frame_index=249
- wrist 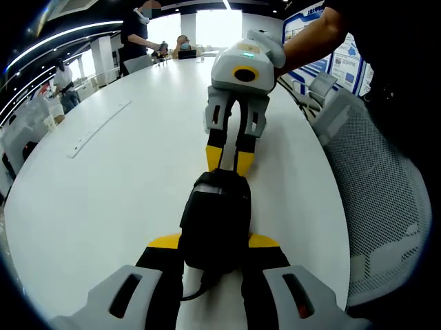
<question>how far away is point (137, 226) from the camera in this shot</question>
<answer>Roughly 0.157 meters from the viewpoint.</answer>
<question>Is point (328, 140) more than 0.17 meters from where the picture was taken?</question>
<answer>yes</answer>
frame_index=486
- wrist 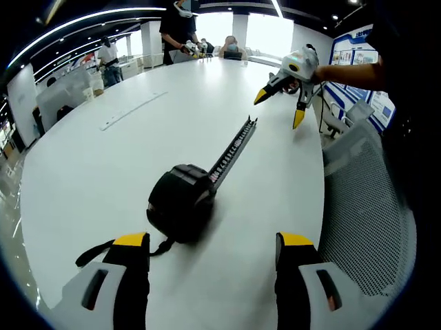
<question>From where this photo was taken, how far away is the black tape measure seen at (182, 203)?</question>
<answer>It's roughly 0.128 meters from the lens.</answer>
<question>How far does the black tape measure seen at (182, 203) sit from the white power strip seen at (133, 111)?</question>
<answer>The distance is about 0.451 meters.</answer>
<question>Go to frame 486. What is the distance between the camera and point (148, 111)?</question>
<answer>About 0.411 meters.</answer>
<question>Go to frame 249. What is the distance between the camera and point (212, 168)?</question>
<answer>It's 0.191 meters away.</answer>
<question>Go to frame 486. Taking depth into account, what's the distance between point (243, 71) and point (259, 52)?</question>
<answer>Looks like 4.475 meters.</answer>
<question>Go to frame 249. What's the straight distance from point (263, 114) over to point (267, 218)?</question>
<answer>Around 0.144 meters, point to point.</answer>
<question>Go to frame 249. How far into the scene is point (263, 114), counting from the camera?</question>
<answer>Roughly 0.190 meters.</answer>
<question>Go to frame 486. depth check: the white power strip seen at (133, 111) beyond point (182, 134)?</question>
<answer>yes</answer>
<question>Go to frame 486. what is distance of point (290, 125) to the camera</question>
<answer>It's about 0.401 meters away.</answer>
